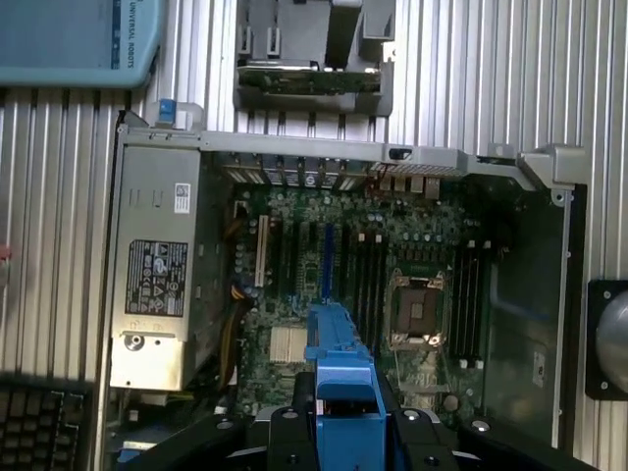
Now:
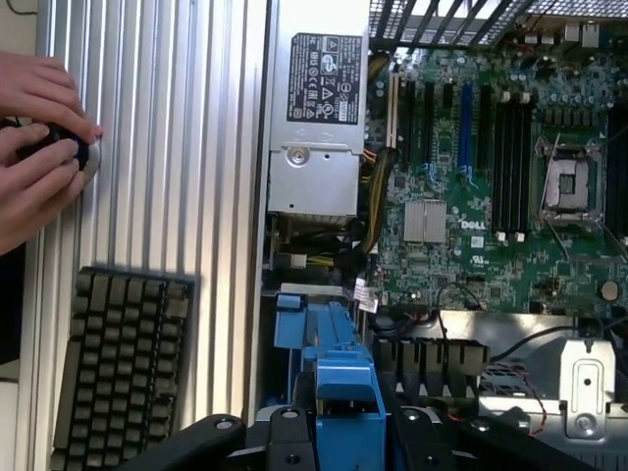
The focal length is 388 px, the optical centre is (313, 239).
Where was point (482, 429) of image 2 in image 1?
on the gripper
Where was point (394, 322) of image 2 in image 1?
hidden
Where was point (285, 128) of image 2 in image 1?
[123, 319]
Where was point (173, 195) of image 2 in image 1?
[75, 311]
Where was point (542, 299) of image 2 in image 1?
hidden
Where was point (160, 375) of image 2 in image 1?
out of view
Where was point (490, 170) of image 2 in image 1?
[350, 297]
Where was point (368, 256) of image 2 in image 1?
[227, 388]
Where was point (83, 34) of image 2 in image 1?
out of view
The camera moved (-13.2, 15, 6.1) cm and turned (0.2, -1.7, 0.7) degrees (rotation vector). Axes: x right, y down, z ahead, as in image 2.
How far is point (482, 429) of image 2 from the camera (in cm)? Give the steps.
In image 1: it moves with the camera, so can't triangulate
Depth ≈ 9.4 cm
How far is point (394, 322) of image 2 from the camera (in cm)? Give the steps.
In image 1: hidden, so can't triangulate
Depth ≈ 41.7 cm
